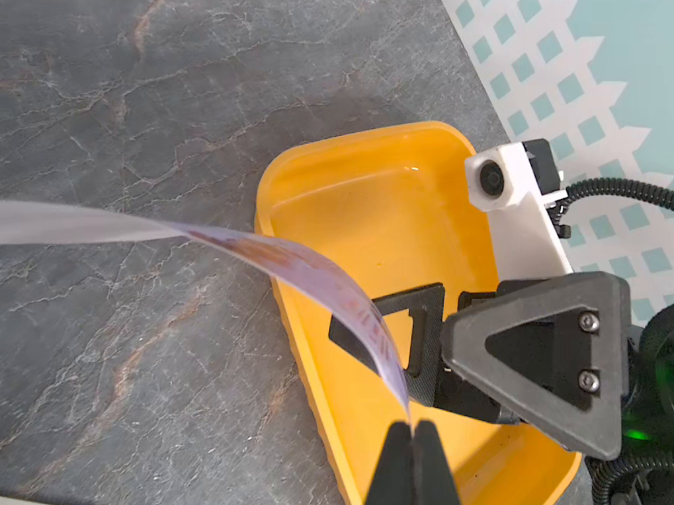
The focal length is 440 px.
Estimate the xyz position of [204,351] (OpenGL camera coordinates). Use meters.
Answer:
(-0.099, -0.069, -0.379)

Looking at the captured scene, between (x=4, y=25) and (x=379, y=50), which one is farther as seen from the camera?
(x=379, y=50)

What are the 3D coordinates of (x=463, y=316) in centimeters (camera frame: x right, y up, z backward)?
(4.6, -2.1, -15.5)

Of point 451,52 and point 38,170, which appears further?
point 451,52

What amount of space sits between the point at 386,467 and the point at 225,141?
381mm

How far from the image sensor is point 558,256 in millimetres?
226

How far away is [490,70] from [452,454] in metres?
0.494

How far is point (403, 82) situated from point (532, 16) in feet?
0.685

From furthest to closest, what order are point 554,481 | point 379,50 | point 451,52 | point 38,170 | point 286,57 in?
point 451,52 → point 379,50 → point 286,57 → point 554,481 → point 38,170

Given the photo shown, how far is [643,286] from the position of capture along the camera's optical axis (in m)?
0.557

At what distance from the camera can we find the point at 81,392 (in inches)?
13.60

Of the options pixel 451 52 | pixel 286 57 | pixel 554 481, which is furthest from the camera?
pixel 451 52

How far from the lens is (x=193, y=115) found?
415 mm

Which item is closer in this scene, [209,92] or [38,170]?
[38,170]

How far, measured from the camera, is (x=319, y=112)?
18.48 inches

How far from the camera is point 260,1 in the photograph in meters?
0.469

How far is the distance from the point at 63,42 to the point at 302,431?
0.358 meters

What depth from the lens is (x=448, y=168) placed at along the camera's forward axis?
1.571ft

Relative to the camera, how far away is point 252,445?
0.379m

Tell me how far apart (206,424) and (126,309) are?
0.100 m

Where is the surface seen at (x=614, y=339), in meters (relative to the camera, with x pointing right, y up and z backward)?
(0.111, -0.033, -0.168)

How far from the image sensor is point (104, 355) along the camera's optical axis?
1.162ft

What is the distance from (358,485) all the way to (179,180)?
0.286 m
